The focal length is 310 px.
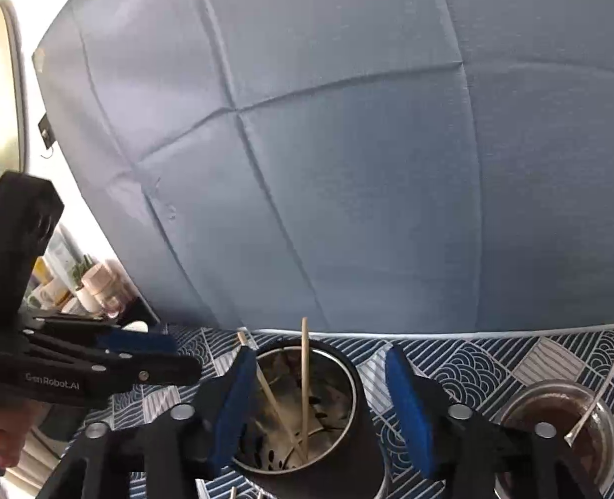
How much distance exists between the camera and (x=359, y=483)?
0.562ft

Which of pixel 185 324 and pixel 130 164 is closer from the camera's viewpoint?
pixel 130 164

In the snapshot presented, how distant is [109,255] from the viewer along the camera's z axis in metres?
0.520

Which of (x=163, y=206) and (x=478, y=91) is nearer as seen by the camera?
(x=478, y=91)

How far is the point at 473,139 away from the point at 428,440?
235 mm

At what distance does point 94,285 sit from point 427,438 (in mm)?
621

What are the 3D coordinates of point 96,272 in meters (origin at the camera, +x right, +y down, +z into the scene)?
(-0.411, 0.036, 0.498)

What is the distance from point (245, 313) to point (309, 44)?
374mm

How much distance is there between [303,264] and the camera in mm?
362

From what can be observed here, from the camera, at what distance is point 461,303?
318 millimetres

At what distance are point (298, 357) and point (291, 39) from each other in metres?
0.259

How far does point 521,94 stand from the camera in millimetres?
179

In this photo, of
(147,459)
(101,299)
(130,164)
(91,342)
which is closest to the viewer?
(147,459)

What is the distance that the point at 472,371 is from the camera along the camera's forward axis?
298mm

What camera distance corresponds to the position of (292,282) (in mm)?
385

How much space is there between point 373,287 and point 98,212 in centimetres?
47.1

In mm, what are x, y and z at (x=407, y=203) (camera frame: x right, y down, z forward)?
(92, -44, 274)

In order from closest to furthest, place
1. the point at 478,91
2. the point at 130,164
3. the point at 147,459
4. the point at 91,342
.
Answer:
the point at 147,459, the point at 91,342, the point at 478,91, the point at 130,164

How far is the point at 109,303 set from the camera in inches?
20.33

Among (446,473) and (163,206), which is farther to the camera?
(163,206)

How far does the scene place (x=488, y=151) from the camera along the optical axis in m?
0.218

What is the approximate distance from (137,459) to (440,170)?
0.275 metres

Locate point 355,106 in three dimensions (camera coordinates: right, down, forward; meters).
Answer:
(0.040, -0.121, 0.238)
